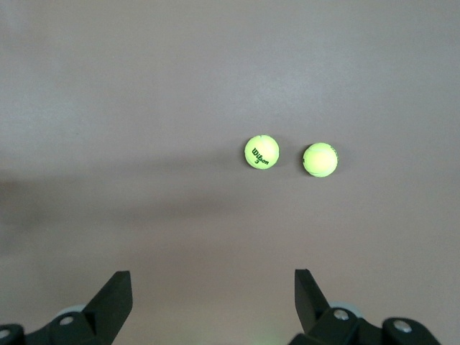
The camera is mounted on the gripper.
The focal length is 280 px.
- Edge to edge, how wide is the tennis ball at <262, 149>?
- Looks like 6.4cm.
